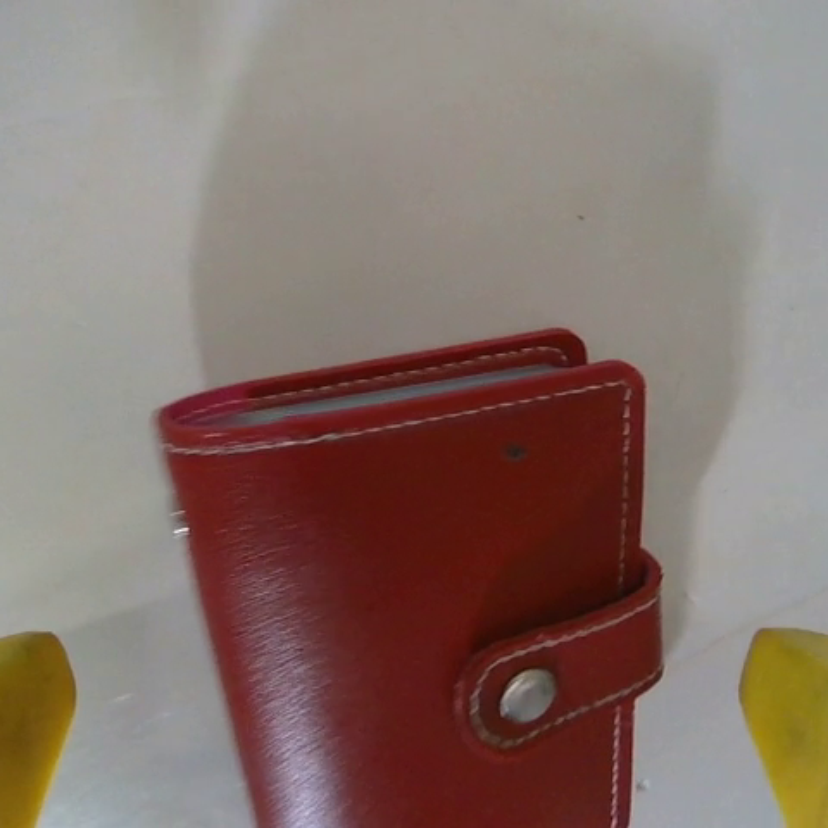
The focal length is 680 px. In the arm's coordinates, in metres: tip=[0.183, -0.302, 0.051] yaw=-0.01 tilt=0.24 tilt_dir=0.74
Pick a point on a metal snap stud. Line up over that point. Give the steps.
Metal snap stud: pixel (528, 696)
Going straight down, the gripper lands at: (391, 619)
Offset right in the picture ≈ 0.022 m
Offset up in the picture ≈ -0.016 m
Picture right, in the arm's axes = (cos(yaw), sin(yaw)) = (cos(-0.01), sin(-0.01)) = (1.000, -0.010)
Picture up, in the arm's axes = (-sin(yaw), cos(yaw)) = (0.010, 1.000)
Move = offset right · picture right + offset up · picture up = 0.022 · (1.000, -0.010) + (-0.016) · (0.010, 1.000) = (0.022, -0.016) m
Target = tip + move = (0.183, -0.302) + (0.022, -0.016) = (0.205, -0.318) m
Distance to move = √(0.022² + (-0.016)²) = 0.027 m
Lined up already (within 0.02 m)? 0.027 ≥ 0.02, so no
